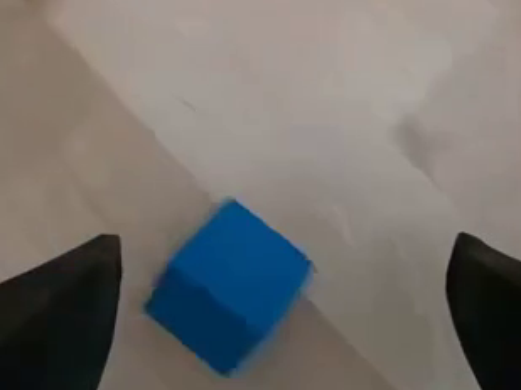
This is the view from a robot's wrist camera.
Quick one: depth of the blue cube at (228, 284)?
About 0.143 meters.
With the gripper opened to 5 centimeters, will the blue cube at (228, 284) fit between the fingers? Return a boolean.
true
